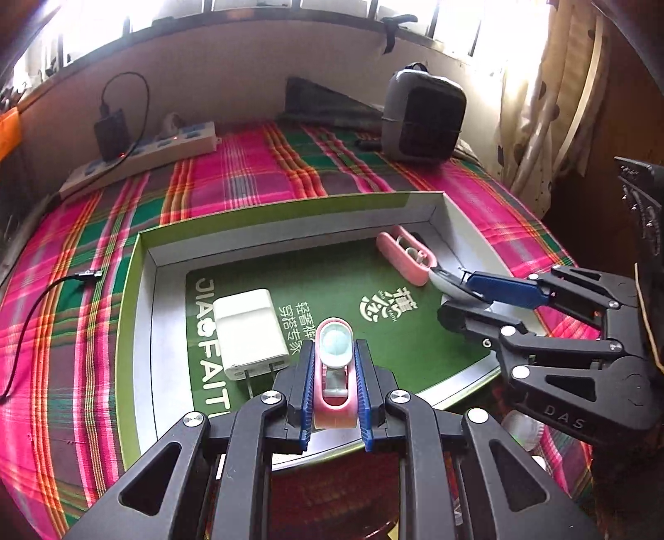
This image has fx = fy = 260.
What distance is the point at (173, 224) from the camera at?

140 mm

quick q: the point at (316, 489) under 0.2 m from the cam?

Yes

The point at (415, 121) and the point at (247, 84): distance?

272 mm

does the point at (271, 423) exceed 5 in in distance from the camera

No

